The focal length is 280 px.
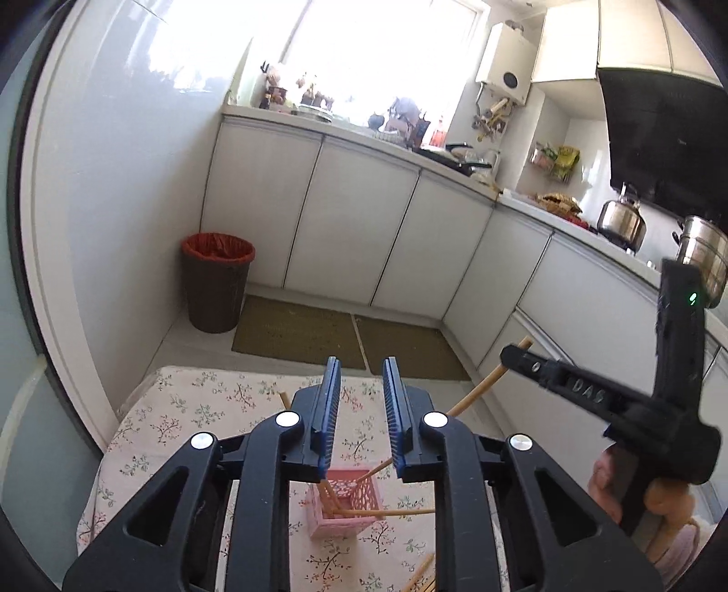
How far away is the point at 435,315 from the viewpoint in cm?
141.8

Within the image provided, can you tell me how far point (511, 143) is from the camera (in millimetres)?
1408

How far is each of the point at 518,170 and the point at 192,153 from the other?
1.623 metres

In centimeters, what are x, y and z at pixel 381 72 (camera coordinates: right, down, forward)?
(10.7, -135.5, 128.6)

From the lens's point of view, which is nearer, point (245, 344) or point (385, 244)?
point (245, 344)

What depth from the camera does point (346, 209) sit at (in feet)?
3.470

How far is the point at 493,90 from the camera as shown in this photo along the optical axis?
126.6 cm

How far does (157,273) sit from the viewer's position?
66.0 cm

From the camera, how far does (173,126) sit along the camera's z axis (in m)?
0.483

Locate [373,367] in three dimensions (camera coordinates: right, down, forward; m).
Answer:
(0.037, 0.268, 1.067)

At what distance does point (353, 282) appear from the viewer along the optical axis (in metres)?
1.231

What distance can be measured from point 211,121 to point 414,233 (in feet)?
3.016

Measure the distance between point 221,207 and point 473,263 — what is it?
1.133 m

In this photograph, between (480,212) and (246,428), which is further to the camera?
(480,212)

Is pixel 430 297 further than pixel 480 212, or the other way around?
pixel 430 297

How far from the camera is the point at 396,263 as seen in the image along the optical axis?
1221 millimetres

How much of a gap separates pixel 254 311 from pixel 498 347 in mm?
1004

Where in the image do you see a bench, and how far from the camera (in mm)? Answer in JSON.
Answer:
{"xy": [190, 409], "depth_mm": 375}
